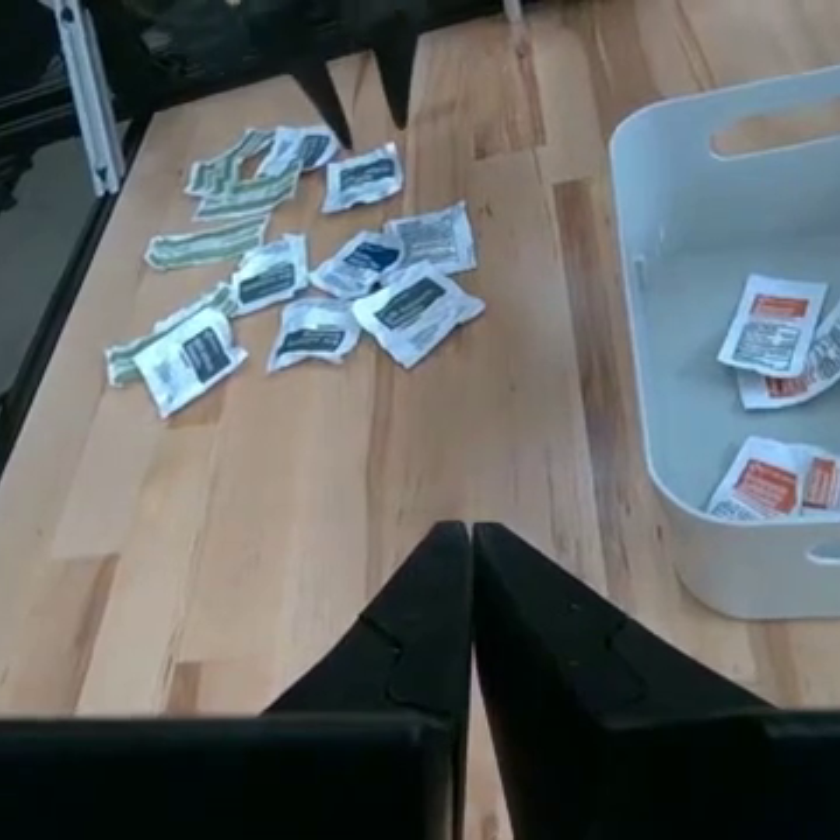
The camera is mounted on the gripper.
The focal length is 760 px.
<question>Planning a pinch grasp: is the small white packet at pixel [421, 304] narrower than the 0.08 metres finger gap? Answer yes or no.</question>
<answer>yes</answer>
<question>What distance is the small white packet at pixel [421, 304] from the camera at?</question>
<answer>0.391 metres</answer>
